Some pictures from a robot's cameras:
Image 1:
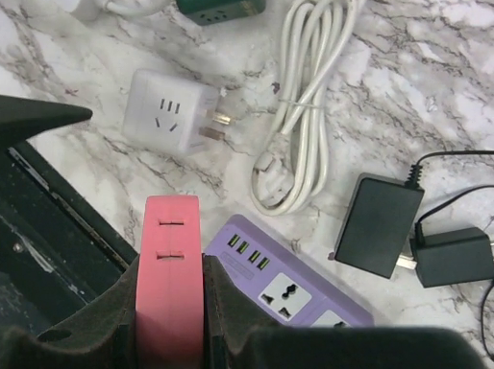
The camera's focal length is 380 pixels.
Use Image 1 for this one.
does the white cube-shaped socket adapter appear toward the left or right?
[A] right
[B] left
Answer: [B]
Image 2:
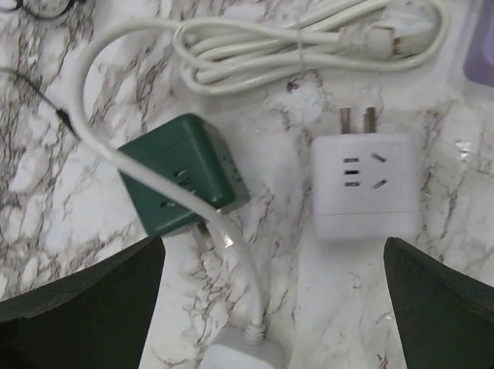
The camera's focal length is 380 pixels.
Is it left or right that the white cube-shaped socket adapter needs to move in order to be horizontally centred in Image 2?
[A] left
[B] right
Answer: [A]
